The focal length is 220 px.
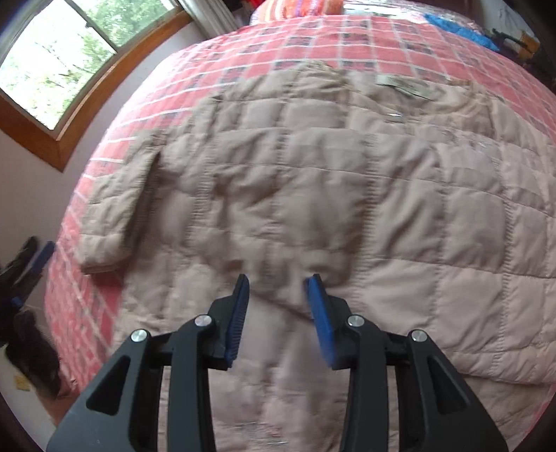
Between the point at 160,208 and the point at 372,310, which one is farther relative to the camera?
the point at 160,208

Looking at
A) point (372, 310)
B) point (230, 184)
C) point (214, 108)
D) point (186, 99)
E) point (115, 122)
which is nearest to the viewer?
point (372, 310)

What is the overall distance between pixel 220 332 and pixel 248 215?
0.10 metres

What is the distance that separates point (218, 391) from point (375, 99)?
0.28 meters

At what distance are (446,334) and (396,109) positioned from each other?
0.608ft

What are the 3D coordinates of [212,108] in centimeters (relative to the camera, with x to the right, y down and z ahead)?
(-7.9, -14.2, 22.8)

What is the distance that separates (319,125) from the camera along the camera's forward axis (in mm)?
166

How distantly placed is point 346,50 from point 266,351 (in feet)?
1.23

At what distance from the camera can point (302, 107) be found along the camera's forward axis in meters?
0.18

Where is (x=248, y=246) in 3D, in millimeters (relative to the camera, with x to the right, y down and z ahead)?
(-21, 14, 148)

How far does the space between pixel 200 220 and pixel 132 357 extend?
134mm

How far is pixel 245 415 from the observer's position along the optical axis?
11.5 centimetres

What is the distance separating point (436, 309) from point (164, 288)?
20.7 cm

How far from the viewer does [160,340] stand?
2.67 inches

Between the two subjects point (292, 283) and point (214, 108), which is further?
point (214, 108)

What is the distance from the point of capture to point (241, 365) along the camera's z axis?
0.428 feet

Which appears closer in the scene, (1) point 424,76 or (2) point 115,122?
(1) point 424,76

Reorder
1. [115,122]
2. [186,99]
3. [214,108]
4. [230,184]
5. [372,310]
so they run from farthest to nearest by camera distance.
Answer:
[115,122], [186,99], [214,108], [230,184], [372,310]

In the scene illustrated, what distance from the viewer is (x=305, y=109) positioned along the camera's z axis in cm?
17.5

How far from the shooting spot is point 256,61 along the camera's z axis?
0.958ft

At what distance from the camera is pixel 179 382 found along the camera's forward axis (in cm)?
4.6

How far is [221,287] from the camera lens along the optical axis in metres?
0.15

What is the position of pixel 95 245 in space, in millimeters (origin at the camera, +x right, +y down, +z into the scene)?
(-245, 25, 215)
